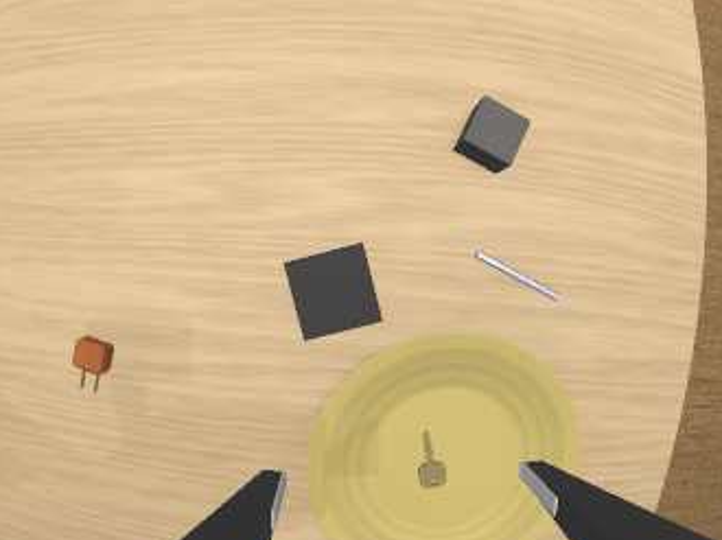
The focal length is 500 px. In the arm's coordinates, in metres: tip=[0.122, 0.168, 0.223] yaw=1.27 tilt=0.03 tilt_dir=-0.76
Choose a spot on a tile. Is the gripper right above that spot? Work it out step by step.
Tile: pixel (333, 291)
Where the gripper would land: (375, 362)
Error right in the picture ≈ -0.028 m
Error up in the picture ≈ 0.047 m
Picture right, in the arm's axes = (cos(yaw), sin(yaw)) = (cos(1.27), sin(1.27)) = (0.296, 0.955)
Picture up, in the arm's axes = (-sin(yaw), cos(yaw)) = (-0.955, 0.296)
Move = error right × picture right + error up × picture up = -0.028 × (0.296, 0.955) + 0.047 × (-0.955, 0.296) = (-0.053, -0.013) m
New position = tip + move = (0.122, 0.168) + (-0.053, -0.013) = (0.069, 0.155) m
Length of the move = √((-0.053)² + (-0.013)²) = 0.055 m
Lined up (within 0.02 m)? 0.055 ≥ 0.02, so no
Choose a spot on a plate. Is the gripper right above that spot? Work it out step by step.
Plate: pixel (475, 444)
Where the gripper would land: (375, 362)
Error right in the picture ≈ 0.078 m
Error up in the picture ≈ -0.070 m
Picture right, in the arm's axes = (cos(yaw), sin(yaw)) = (cos(1.27), sin(1.27)) = (0.296, 0.955)
Picture up, in the arm's axes = (-sin(yaw), cos(yaw)) = (-0.955, 0.296)
Move = error right × picture right + error up × picture up = 0.078 × (0.296, 0.955) + (-0.070) × (-0.955, 0.296) = (0.090, 0.054) m
New position = tip + move = (0.122, 0.168) + (0.090, 0.054) = (0.212, 0.222) m
Length of the move = √(0.090² + 0.054²) = 0.105 m
Lined up (within 0.02 m)? 0.105 ≥ 0.02, so no
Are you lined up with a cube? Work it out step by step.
Cube: pixel (491, 134)
Where the gripper would land: (375, 362)
Error right in the picture ≈ 0.079 m
Error up in the picture ≈ 0.151 m
Picture right, in the arm's axes = (cos(yaw), sin(yaw)) = (cos(1.27), sin(1.27)) = (0.296, 0.955)
Picture up, in the arm's axes = (-sin(yaw), cos(yaw)) = (-0.955, 0.296)
Move = error right × picture right + error up × picture up = 0.079 × (0.296, 0.955) + 0.151 × (-0.955, 0.296) = (-0.121, 0.120) m
New position = tip + move = (0.122, 0.168) + (-0.121, 0.120) = (0.001, 0.288) m
Length of the move = √((-0.121)² + 0.120²) = 0.170 m
Lined up (within 0.02 m)? 0.170 ≥ 0.02, so no
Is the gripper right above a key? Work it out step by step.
Key: pixel (432, 468)
Where the gripper would land: (375, 362)
Error right in the picture ≈ 0.044 m
Error up in the picture ≈ -0.087 m
Picture right, in the arm's axes = (cos(yaw), sin(yaw)) = (cos(1.27), sin(1.27)) = (0.296, 0.955)
Picture up, in the arm's axes = (-sin(yaw), cos(yaw)) = (-0.955, 0.296)
Move = error right × picture right + error up × picture up = 0.044 × (0.296, 0.955) + (-0.087) × (-0.955, 0.296) = (0.096, 0.016) m
New position = tip + move = (0.122, 0.168) + (0.096, 0.016) = (0.218, 0.184) m
Length of the move = √(0.096² + 0.016²) = 0.097 m
Lined up (within 0.02 m)? 0.097 ≥ 0.02, so no
